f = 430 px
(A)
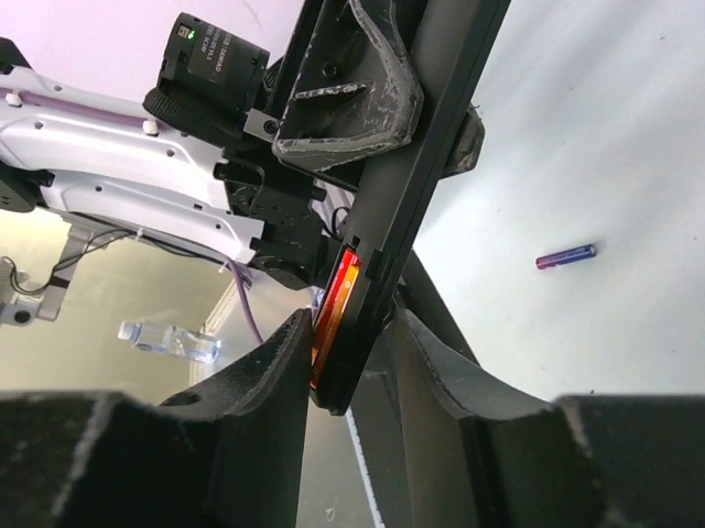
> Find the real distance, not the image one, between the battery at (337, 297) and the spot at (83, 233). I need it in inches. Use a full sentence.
In the real scene, the battery at (337, 297) and the spot at (83, 233) are separated by 29.6 inches, point to point.
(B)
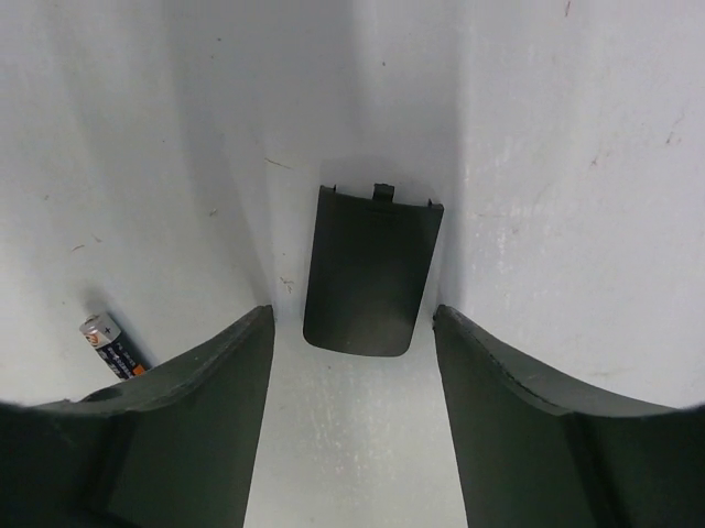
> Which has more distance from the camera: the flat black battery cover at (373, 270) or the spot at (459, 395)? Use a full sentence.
Of the spot at (459, 395) and the flat black battery cover at (373, 270), the more distant from the viewpoint is the flat black battery cover at (373, 270).
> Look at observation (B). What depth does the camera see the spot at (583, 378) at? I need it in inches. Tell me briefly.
The depth at the spot at (583, 378) is 6.3 inches.
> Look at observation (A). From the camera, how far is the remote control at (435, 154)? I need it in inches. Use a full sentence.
The remote control at (435, 154) appears at a camera distance of 4.6 inches.
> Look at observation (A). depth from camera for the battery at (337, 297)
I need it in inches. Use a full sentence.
The battery at (337, 297) lies at roughly 5.5 inches from the camera.
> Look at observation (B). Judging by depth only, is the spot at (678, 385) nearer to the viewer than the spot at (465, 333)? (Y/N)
N
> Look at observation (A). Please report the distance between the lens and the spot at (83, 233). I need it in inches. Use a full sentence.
The image puts the spot at (83, 233) at a depth of 28.7 inches.
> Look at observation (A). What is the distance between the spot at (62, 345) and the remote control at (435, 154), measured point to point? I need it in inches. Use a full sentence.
A string stretched from the spot at (62, 345) to the remote control at (435, 154) would measure 48.4 inches.
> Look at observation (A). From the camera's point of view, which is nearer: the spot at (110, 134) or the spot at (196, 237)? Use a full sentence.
From the camera's viewpoint, the closer of the spot at (110, 134) and the spot at (196, 237) is the spot at (110, 134).
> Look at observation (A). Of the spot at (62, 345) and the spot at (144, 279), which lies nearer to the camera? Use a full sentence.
Between the spot at (62, 345) and the spot at (144, 279), the one that comes first in depth is the spot at (62, 345).
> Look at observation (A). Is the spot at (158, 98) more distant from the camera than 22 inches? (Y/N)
N
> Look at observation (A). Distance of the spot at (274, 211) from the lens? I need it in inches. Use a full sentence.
The spot at (274, 211) lies at roughly 12.6 inches from the camera.
